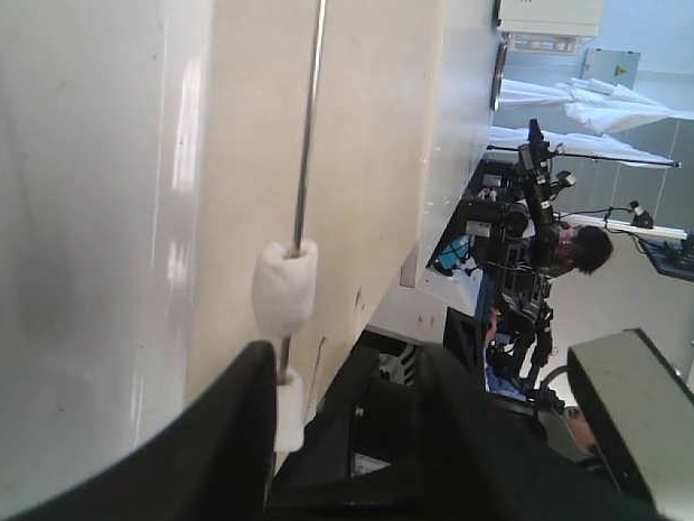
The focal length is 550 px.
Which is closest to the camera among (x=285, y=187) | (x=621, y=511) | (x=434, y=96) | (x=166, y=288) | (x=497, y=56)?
(x=621, y=511)

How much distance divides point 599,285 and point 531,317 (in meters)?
2.074

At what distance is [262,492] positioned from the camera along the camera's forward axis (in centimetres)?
10.9

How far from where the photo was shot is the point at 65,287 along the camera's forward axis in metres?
0.169

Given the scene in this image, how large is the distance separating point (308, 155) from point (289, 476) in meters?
0.230

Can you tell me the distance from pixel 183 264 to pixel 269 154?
9.9 cm

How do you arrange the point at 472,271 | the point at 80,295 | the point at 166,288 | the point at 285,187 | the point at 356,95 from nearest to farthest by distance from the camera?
the point at 80,295
the point at 166,288
the point at 285,187
the point at 356,95
the point at 472,271

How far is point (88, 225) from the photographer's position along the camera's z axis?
0.569ft

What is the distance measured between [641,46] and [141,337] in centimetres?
448.3

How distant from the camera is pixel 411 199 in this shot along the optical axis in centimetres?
73.6

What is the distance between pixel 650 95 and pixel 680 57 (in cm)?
29.5

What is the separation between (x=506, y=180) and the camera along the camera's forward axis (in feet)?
6.422

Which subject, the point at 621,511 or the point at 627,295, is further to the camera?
the point at 627,295

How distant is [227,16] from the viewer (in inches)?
9.36

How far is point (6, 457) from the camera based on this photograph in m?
0.159

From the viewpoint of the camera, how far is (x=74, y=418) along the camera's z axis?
0.182 meters

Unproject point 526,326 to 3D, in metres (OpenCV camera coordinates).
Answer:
(0.506, 0.185, 1.574)

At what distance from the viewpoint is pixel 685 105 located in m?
3.881

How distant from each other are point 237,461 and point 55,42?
0.127 m

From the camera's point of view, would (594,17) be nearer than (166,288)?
No

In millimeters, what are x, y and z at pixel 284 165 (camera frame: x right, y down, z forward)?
(-37, -56, 322)

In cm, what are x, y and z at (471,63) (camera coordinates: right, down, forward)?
(26.1, -41.3, 114.3)

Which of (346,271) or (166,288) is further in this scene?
(346,271)
